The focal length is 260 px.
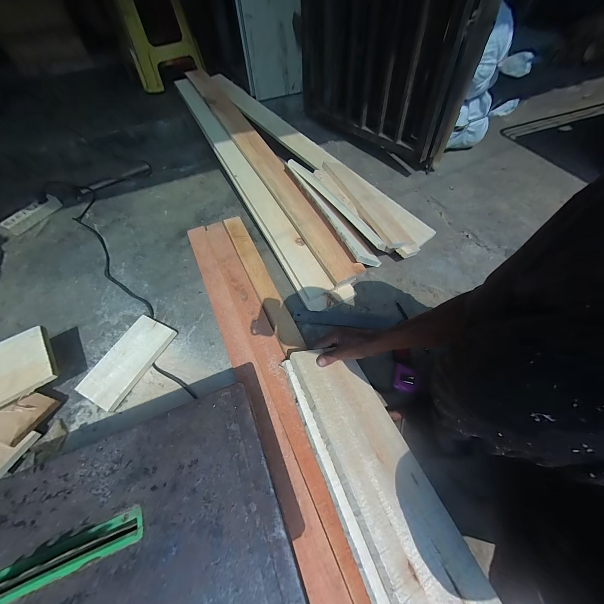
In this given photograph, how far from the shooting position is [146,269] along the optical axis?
81.7 cm

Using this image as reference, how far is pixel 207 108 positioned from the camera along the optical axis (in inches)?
41.29

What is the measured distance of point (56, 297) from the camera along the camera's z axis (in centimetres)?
76.4

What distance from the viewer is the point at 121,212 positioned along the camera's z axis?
0.970 meters

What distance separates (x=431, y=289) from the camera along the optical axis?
73.5cm

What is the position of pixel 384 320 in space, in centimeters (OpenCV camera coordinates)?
(22.5, 5.2, 69.5)

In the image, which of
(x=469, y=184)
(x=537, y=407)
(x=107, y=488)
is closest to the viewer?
(x=537, y=407)

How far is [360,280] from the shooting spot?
0.769 meters

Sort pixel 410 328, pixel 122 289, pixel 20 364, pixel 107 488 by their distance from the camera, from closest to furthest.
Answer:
pixel 107 488 → pixel 410 328 → pixel 20 364 → pixel 122 289

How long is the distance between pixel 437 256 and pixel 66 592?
97.9cm

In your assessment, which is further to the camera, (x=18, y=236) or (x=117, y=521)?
(x=18, y=236)

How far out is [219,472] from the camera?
32.3cm

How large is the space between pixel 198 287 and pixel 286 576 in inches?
26.38

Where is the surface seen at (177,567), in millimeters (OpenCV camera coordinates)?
(-134, 286, 275)

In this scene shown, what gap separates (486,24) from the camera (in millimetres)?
650

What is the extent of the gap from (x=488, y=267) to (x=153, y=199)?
1.210 metres

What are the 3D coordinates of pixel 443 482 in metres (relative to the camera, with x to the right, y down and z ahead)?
(0.283, 0.361, 0.510)

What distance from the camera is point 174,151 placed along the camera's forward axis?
112.4cm

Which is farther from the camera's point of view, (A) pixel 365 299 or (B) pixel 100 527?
(A) pixel 365 299

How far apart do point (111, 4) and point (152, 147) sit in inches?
22.46

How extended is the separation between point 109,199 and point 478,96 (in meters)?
1.432

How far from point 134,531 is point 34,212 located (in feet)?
3.843

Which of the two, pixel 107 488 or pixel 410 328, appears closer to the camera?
pixel 107 488
